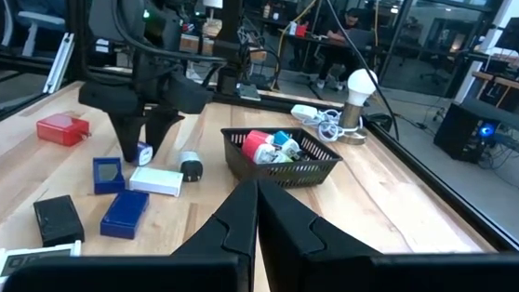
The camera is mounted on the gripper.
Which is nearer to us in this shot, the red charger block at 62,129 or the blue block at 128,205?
the blue block
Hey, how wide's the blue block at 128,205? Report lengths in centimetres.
about 3.5 cm
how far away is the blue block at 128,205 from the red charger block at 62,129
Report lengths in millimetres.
about 195 mm
